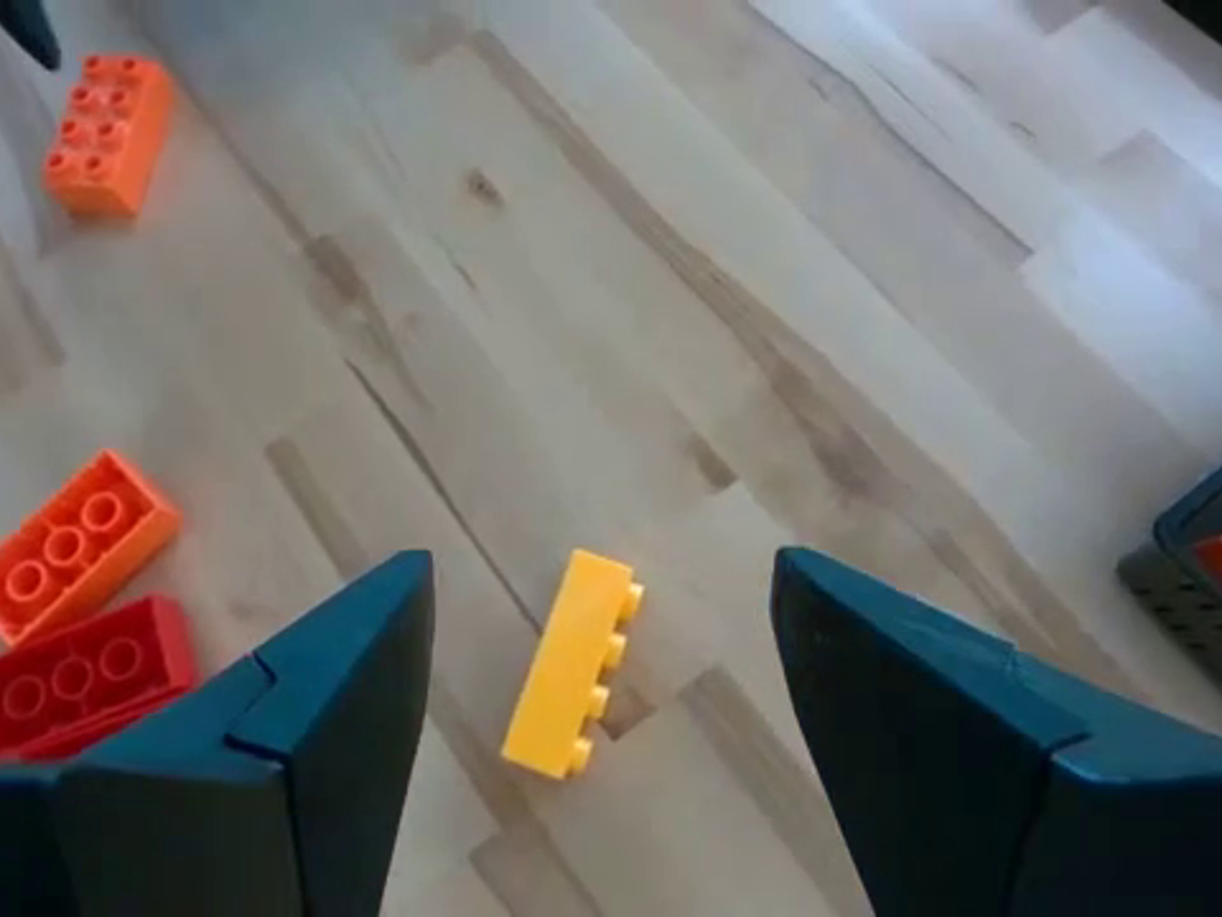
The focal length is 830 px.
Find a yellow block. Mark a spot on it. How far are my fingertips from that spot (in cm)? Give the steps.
Where the fingertips would meet: at (625, 595), depth: about 10.9 cm
Yellow block: at (576, 666), depth: about 24.3 cm
Forward = object depth - fingertip depth = 24.3 - 10.9 = 13.4 cm
Right of the fingertips: about -0.1 cm
Down from the fingertips: about 4.4 cm
Total distance = sqrt(forward^2 + right^2 + down^2) = sqrt(13.4^2 + (-0.1)^2 + 4.4^2) = 14.1 cm
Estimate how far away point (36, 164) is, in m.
0.353
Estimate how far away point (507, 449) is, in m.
0.298
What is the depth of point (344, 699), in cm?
6.9
